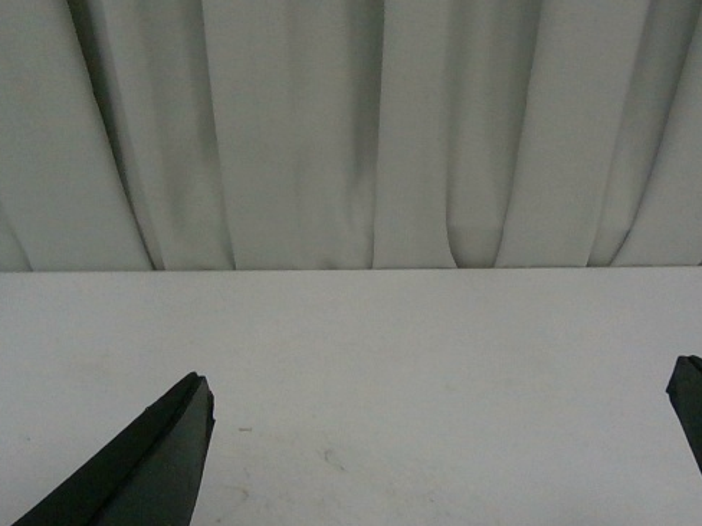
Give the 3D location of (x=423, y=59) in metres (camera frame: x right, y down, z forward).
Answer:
(0.059, -0.165, 0.456)

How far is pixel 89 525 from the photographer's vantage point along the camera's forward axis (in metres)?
0.069

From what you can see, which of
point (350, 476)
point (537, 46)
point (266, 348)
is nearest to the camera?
point (350, 476)

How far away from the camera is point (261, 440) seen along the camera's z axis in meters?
0.422

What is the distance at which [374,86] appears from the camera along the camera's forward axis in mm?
494

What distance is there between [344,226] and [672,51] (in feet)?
1.086

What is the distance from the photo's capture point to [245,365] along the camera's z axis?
0.495 m

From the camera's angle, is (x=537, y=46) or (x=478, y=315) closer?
(x=537, y=46)

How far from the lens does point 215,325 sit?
0.542 m

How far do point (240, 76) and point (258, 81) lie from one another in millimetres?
14

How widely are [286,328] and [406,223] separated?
154mm

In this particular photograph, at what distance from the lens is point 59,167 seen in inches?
21.18

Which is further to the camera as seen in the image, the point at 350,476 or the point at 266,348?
the point at 266,348

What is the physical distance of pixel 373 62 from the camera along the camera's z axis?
482 mm

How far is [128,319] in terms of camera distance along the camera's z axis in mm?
552

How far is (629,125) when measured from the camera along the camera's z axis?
0.508 meters

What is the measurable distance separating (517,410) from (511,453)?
4.5 centimetres

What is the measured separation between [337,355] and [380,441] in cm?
10.2

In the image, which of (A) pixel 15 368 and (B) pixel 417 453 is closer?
(B) pixel 417 453

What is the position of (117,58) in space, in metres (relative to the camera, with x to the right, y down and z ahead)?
(-0.191, -0.168, 0.469)

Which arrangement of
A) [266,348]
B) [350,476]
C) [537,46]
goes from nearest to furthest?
[350,476] → [537,46] → [266,348]

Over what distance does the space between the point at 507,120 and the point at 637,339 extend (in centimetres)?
22.9

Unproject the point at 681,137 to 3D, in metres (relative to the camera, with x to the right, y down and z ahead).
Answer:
(0.296, -0.113, 0.497)
